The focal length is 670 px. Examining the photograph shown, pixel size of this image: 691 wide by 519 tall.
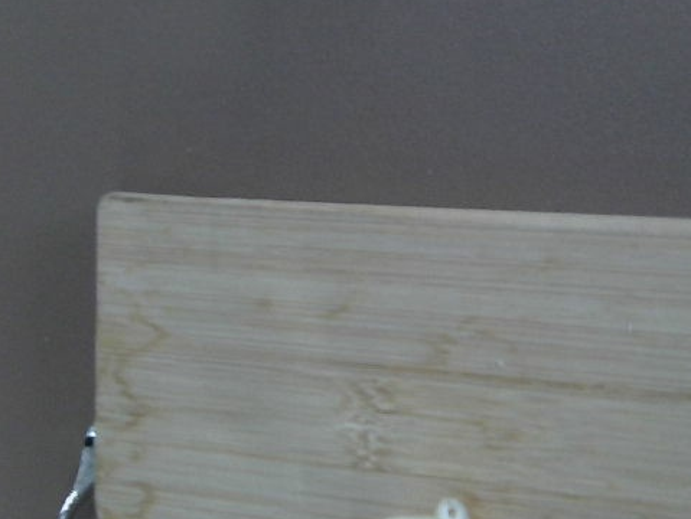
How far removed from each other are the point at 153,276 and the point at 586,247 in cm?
10.5

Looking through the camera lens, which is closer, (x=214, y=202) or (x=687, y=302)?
(x=687, y=302)

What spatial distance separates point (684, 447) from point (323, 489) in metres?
0.084

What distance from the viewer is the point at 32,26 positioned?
0.198 metres

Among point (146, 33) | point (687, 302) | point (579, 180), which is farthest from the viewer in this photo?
point (146, 33)

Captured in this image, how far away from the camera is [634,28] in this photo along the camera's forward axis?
0.160m

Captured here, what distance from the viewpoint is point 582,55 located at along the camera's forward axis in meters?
0.163

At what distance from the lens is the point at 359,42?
176mm

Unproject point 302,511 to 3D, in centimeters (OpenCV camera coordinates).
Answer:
(-1.1, 6.2, 16.3)

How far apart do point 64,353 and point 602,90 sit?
16.5 cm

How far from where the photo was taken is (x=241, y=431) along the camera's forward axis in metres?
0.166

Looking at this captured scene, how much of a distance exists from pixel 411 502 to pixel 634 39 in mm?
124

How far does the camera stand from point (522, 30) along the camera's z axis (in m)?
0.166

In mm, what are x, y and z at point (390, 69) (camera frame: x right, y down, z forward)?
(12, -49, 174)

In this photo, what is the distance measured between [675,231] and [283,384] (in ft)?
0.319

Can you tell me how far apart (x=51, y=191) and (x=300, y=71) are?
8.1cm

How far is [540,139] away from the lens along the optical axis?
166mm

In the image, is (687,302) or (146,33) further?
(146,33)

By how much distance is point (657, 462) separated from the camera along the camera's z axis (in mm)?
145

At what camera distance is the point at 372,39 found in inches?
6.90

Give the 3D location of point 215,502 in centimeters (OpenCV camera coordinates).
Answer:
(-3.3, 6.1, 16.8)

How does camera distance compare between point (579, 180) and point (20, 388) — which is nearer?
point (579, 180)

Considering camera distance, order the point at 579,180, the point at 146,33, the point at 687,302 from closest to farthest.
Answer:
the point at 687,302 → the point at 579,180 → the point at 146,33
